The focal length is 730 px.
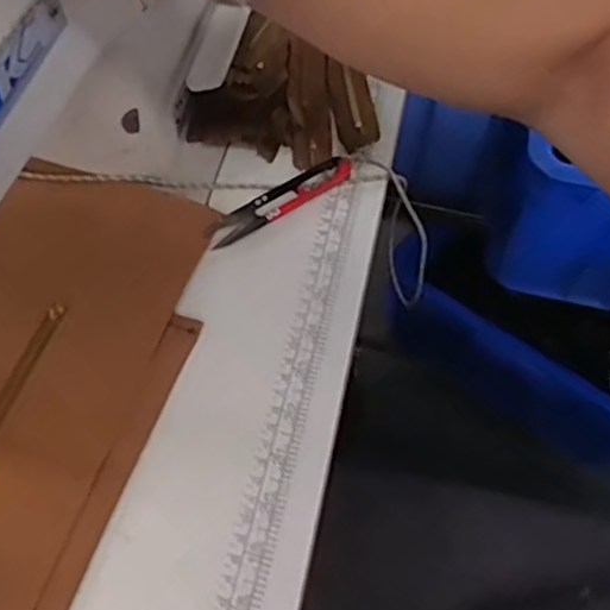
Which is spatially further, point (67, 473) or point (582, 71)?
point (67, 473)

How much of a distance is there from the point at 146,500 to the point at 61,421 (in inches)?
2.52

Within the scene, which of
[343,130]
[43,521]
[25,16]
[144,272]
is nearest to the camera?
[25,16]

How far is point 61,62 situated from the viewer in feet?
1.02

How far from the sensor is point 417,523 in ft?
1.79

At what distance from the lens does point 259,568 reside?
371 millimetres

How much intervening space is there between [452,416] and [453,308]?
0.23 m

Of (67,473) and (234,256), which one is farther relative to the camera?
(234,256)

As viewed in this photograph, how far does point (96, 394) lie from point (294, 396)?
11.0 centimetres

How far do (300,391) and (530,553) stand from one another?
8.76 inches

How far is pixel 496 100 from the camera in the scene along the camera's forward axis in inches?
12.00

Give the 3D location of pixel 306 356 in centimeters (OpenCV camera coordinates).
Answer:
(-0.1, 2.8, 42.6)

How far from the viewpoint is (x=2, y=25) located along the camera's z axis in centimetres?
27.0

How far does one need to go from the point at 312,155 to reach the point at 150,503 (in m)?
0.25

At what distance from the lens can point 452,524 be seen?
544 mm

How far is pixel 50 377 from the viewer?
0.41 meters

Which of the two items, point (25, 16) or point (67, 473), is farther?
point (67, 473)

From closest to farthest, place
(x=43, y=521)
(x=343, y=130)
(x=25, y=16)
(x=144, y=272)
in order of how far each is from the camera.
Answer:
(x=25, y=16)
(x=43, y=521)
(x=144, y=272)
(x=343, y=130)

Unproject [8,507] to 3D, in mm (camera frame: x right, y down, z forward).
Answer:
(-154, 104, 375)

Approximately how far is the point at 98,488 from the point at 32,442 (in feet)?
0.14

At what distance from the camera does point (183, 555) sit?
37.3cm

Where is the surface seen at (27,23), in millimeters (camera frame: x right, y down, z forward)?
(-113, -115, 282)

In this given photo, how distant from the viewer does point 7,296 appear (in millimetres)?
429
